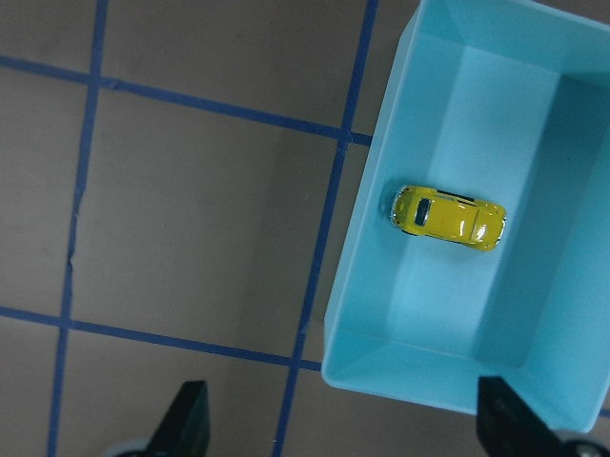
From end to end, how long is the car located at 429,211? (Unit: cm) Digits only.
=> 11
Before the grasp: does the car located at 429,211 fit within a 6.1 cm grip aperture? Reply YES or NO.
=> YES
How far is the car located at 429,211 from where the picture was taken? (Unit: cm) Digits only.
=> 41
